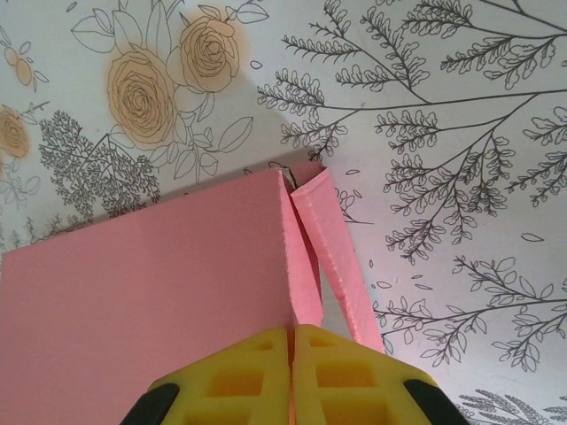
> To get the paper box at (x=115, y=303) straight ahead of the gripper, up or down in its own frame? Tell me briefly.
It's down in the gripper's frame.
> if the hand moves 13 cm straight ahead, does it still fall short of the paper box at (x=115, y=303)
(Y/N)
N
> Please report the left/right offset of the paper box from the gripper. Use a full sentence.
The sideways correction needed to align the end effector with the paper box is 7.8 cm to the left.
